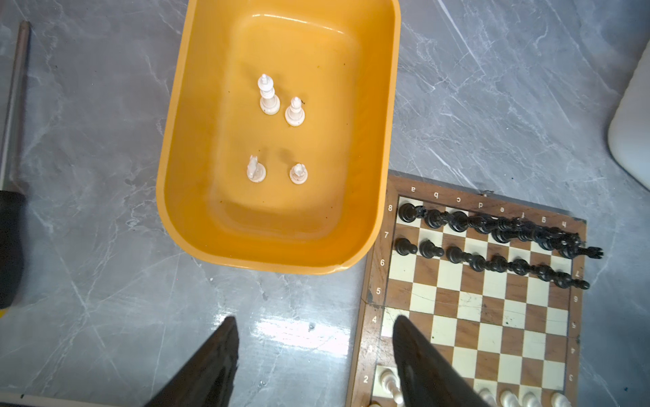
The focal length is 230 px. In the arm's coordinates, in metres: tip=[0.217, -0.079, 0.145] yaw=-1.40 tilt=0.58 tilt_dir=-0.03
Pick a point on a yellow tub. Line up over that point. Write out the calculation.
Yellow tub: pixel (191, 141)
Where the gripper would land: (296, 269)
Error right in the picture ≈ -0.090 m
Error up in the picture ≈ 0.106 m
Picture right, in the arm's axes = (cos(yaw), sin(yaw)) = (cos(-1.40), sin(-1.40)) = (0.170, -0.985)
Picture up, in the arm's axes = (-sin(yaw), cos(yaw)) = (0.985, 0.170)
Move = error right × picture right + error up × picture up = -0.090 × (0.170, -0.985) + 0.106 × (0.985, 0.170) = (0.089, 0.107) m
Target = tip + move = (0.217, -0.079) + (0.089, 0.107) = (0.306, 0.028) m
Length of the move = √(0.089² + 0.107²) = 0.139 m
Lined up before the move (within 0.02 m)? 0.139 ≥ 0.02, so no
